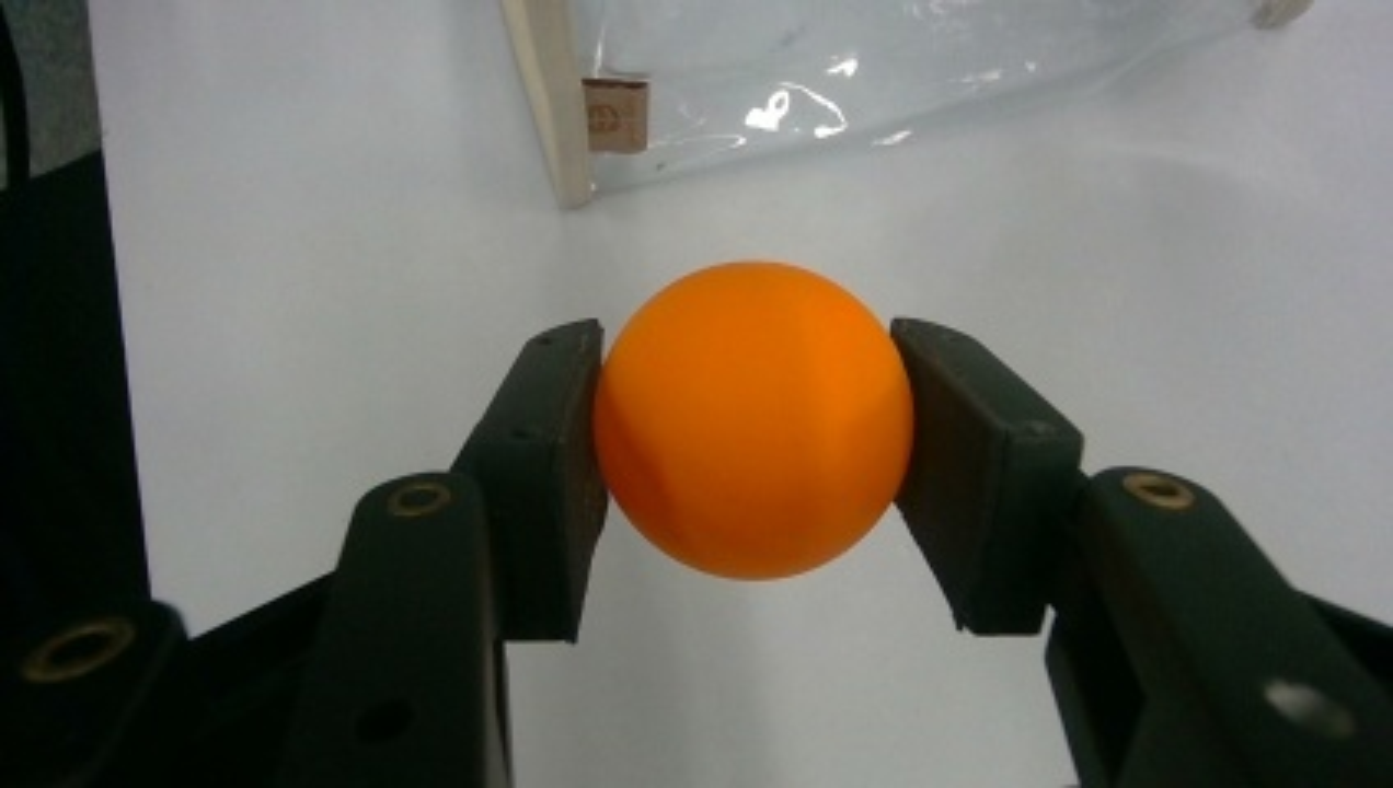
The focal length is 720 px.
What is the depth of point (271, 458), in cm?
23.9
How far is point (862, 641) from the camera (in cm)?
22.3
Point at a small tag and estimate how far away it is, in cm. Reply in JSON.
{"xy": [616, 96], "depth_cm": 18.9}
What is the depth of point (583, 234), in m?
0.243
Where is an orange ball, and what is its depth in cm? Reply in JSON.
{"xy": [750, 395], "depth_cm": 8.7}
